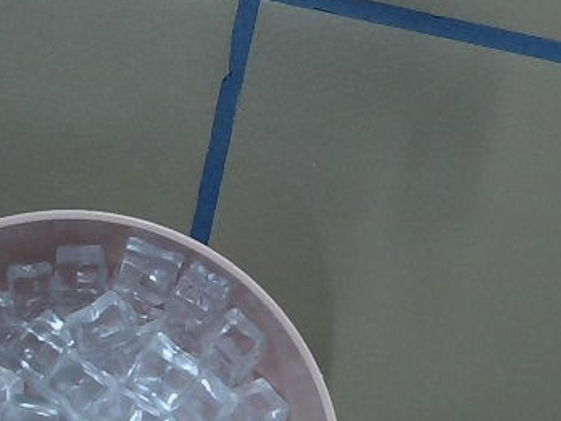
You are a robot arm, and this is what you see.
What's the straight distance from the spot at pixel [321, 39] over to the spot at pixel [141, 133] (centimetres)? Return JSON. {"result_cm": 9.9}
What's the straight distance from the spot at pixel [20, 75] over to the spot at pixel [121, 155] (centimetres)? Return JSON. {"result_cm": 6.3}
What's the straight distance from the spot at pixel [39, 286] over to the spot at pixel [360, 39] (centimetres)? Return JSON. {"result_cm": 19.3}
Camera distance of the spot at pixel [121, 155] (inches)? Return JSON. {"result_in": 14.3}
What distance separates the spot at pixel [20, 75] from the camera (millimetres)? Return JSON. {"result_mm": 359}
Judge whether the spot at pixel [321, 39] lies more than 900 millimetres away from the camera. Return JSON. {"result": false}
